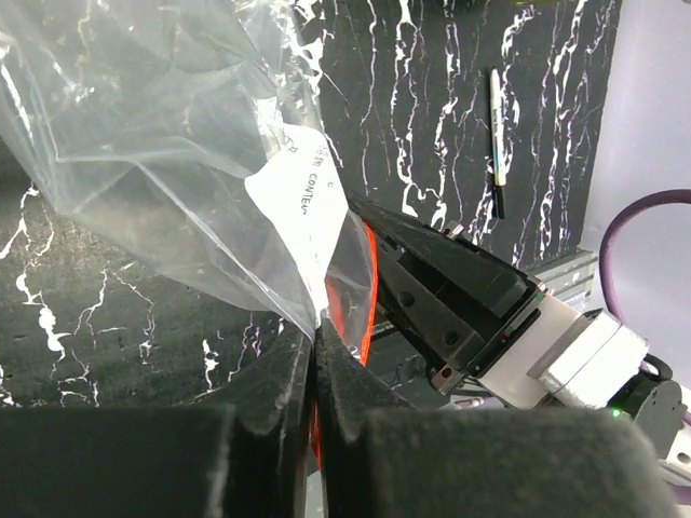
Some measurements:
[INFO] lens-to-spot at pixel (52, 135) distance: 9.2 in.
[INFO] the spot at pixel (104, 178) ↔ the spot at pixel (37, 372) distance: 4.9 in.
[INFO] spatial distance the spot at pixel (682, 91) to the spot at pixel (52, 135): 27.8 in.
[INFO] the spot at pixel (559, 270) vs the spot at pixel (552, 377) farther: The spot at pixel (559, 270).
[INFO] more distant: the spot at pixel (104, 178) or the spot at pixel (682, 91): The spot at pixel (682, 91).
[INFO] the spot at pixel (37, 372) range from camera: 10.4 in.
